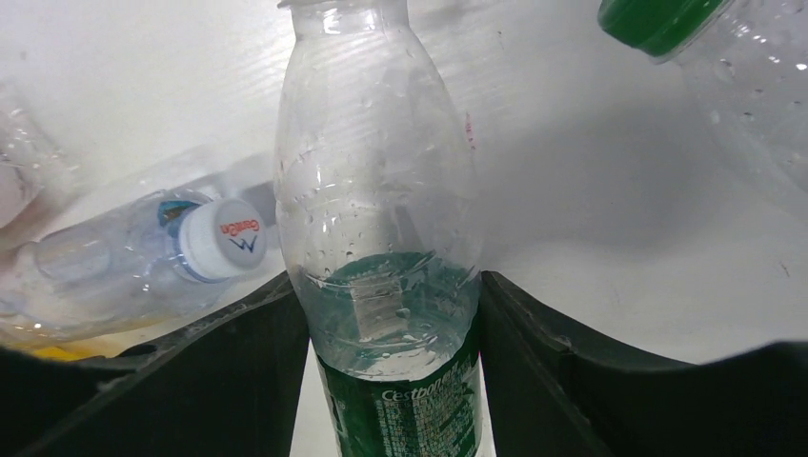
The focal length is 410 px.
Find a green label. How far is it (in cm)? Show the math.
Position in the image: (402, 418)
Opposite edges: (334, 422), (479, 386)
Apparent size = sqrt((479 - 334)^2 + (422 - 386)^2) = 149 px
Physical size: about 4.4 cm
Distance = focal length * physical size / apparent size = 410 * 4.4 / 149 = 12.1 cm
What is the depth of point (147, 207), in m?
0.198
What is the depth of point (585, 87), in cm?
13.9
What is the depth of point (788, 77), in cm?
9.4
